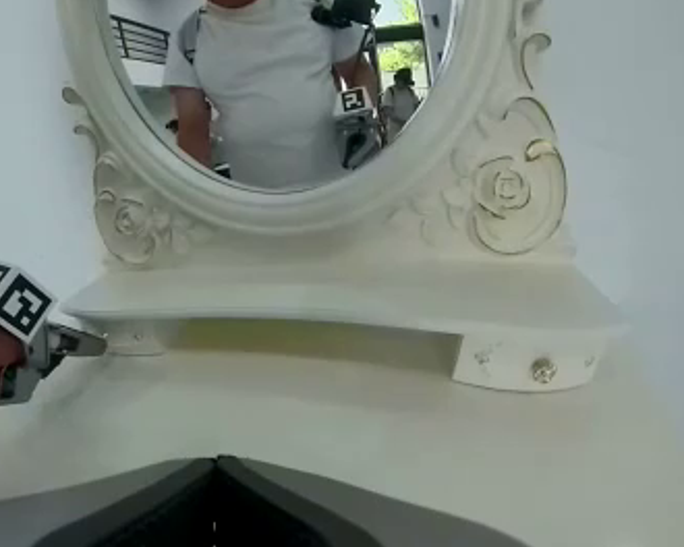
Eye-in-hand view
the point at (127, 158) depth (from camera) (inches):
14.5
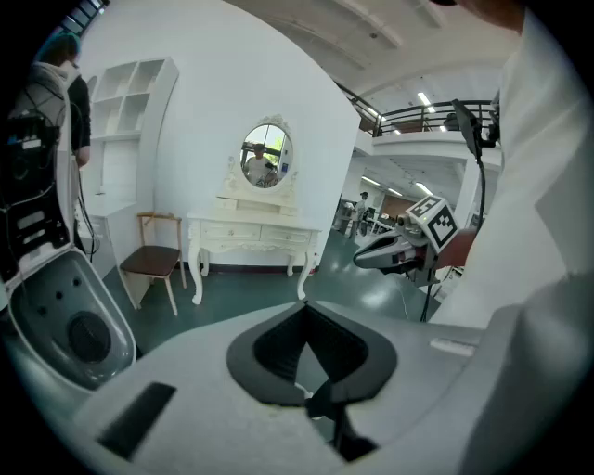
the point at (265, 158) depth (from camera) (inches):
46.3
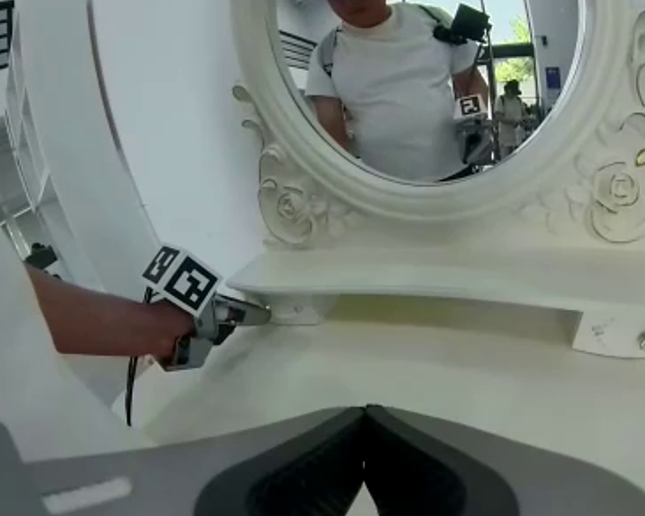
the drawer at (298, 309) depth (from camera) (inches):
17.8
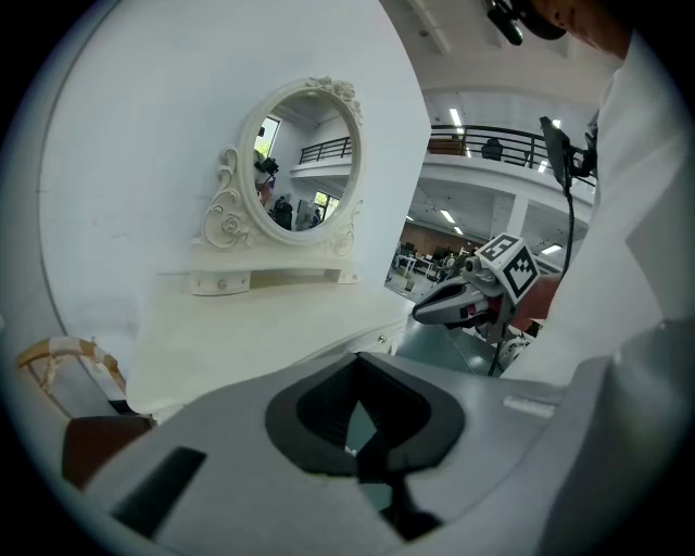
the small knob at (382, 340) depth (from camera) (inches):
25.4
